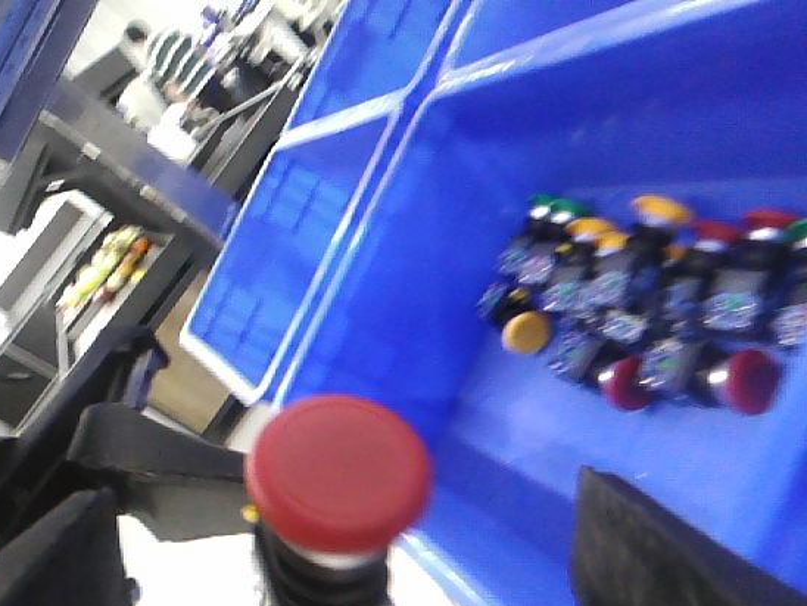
Question: Work out how far the gripper fingertips are from the crate near [678, 99]. In centimeters, please.
Answer: 42.9 centimeters

Question: Quick check: fingertips to the red button near [337, 471], along the approach axis, how far? In centimeters, please.
Answer: 3.2 centimeters

Question: Relative to the gripper, how far over to the left or right is the red button near [337, 471]? In centimeters, please.
Answer: left: 0.2 centimeters

